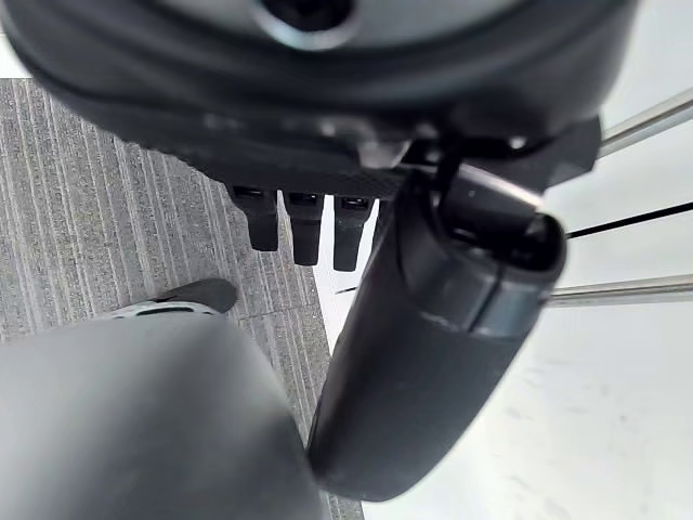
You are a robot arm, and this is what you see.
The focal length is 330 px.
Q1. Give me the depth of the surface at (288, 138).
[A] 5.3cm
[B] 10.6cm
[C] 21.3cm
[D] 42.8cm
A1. A

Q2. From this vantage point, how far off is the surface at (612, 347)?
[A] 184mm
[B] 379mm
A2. A

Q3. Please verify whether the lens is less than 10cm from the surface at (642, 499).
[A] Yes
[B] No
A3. B

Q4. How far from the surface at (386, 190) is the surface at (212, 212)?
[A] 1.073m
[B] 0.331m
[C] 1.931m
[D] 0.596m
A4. D

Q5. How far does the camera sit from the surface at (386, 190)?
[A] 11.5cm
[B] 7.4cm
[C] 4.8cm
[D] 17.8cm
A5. B

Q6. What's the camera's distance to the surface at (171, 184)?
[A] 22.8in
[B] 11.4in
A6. A

